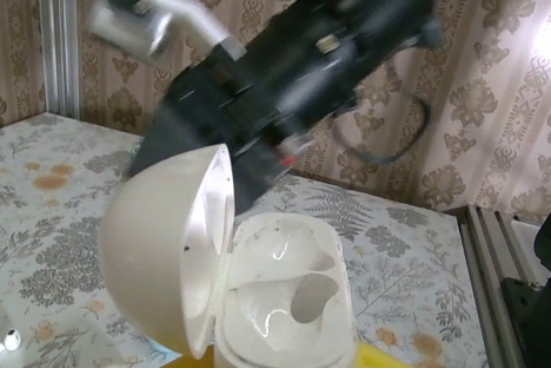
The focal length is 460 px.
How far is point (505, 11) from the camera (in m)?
0.613
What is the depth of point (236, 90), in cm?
19.8
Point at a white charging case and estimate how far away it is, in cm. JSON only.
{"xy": [283, 333], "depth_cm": 6.8}
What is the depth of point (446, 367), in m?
0.408
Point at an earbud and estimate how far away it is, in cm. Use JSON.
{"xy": [0, 350], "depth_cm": 34.3}
